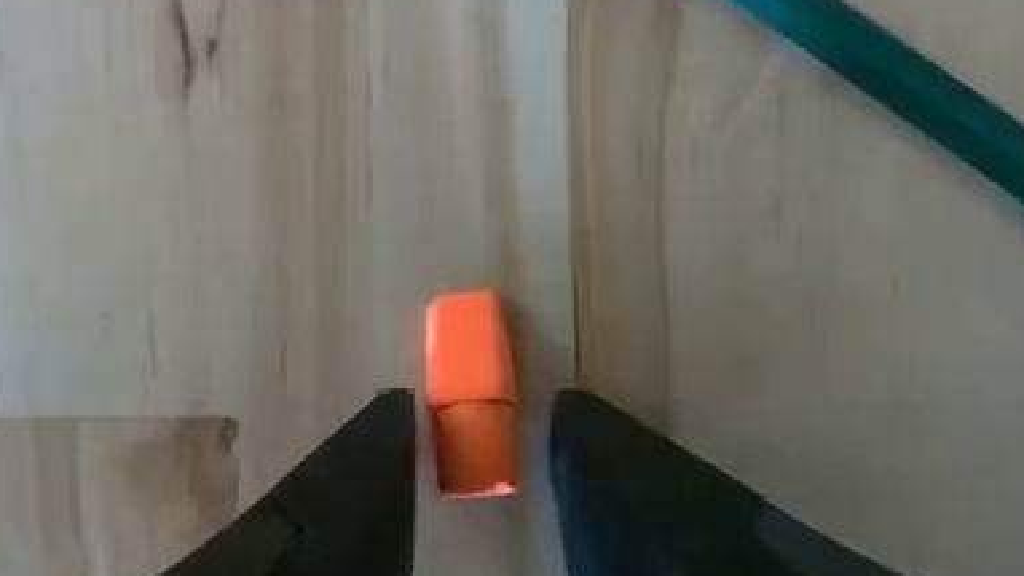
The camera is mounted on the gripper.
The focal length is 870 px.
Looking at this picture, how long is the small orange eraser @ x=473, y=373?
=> Around 1.0 inches long.
